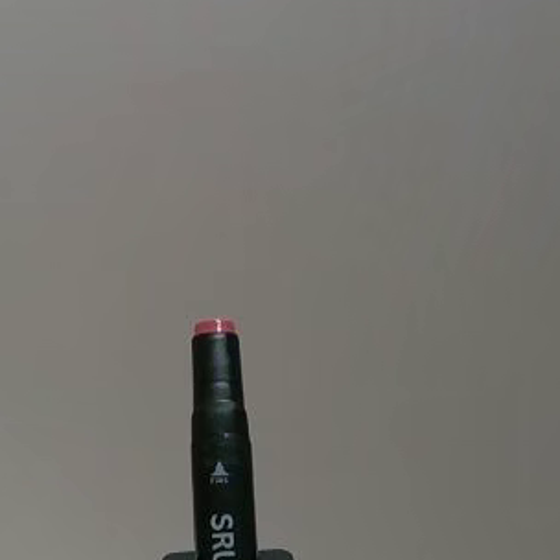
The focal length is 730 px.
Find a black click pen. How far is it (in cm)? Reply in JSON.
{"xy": [223, 478], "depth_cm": 15.9}
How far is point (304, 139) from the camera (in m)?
0.374
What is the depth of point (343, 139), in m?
0.367
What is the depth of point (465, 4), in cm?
33.9
